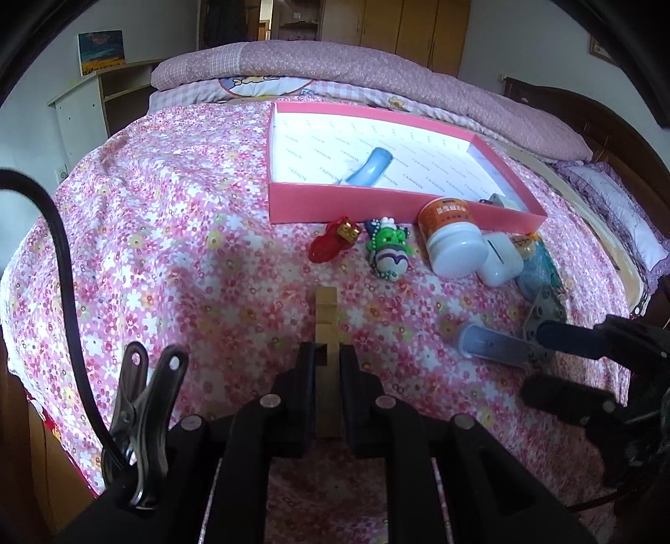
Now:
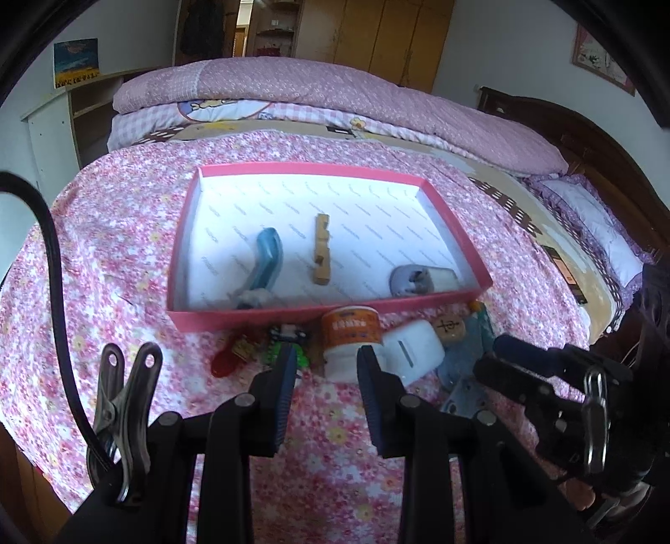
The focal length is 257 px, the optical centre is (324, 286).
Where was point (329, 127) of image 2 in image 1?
[369, 104]
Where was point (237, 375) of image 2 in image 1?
[339, 263]
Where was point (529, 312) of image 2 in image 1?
[576, 258]
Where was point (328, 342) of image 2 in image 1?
[433, 228]
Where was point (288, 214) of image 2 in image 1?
[363, 146]
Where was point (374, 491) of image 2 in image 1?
[490, 393]
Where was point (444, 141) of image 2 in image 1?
[476, 122]
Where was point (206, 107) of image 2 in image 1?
[249, 82]
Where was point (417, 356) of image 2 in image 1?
[504, 256]
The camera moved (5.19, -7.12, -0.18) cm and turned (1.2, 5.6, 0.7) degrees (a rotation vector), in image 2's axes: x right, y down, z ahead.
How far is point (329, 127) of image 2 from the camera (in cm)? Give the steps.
Match in image 1: (369, 104)
Lens distortion: too large to triangulate
Depth ≈ 63.8 cm
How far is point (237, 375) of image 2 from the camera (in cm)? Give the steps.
Match in image 1: (339, 263)
Lens distortion: too large to triangulate
Depth ≈ 15.8 cm
